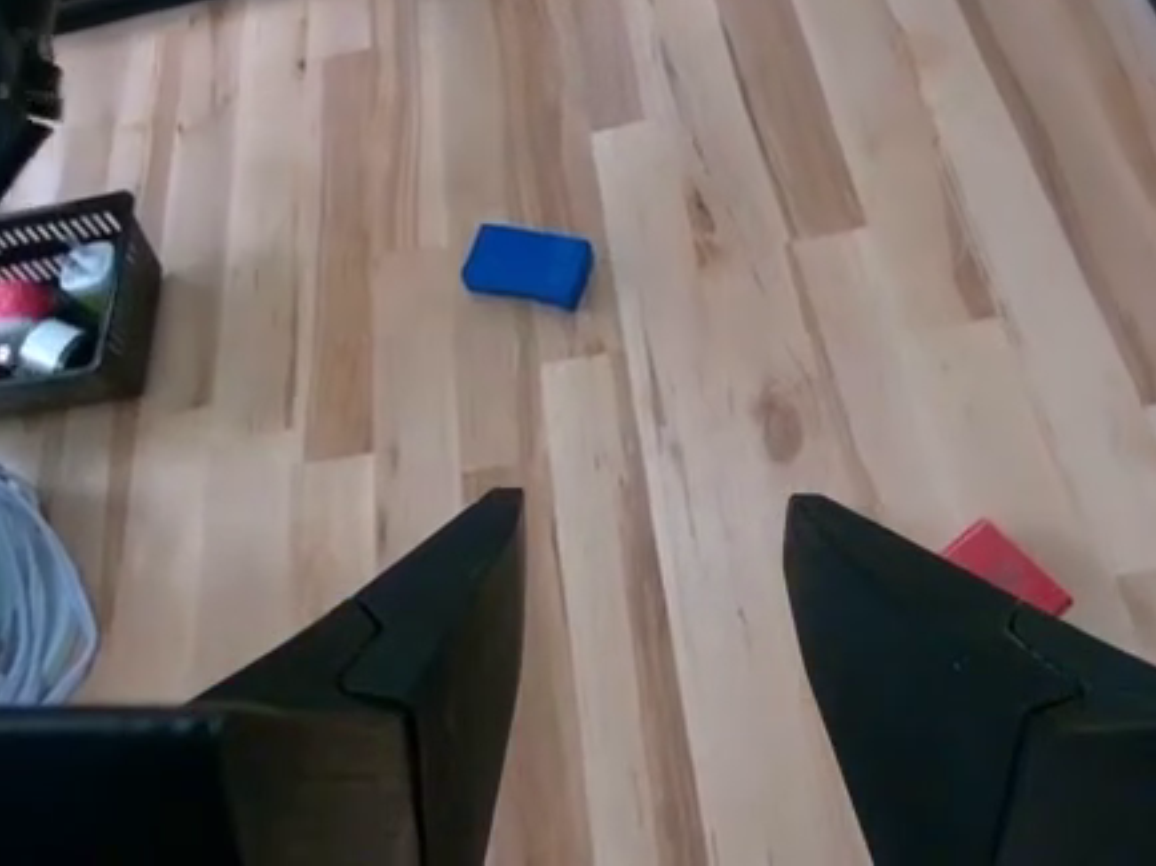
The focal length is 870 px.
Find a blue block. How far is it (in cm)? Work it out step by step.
Location: (528, 265)
Opposite edges: (471, 253), (586, 276)
Size in pixels = √((586 - 471)² + (276 - 253)²) = 117 px
Physical size ≈ 6.3 cm
Depth = focal length × physical size / size in pixels = 870 × 6.3 / 117 = 46.8 cm
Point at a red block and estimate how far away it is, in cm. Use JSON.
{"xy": [1021, 571], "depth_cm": 33.0}
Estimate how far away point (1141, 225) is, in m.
0.41
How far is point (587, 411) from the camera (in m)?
0.42
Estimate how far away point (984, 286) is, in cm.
41.3
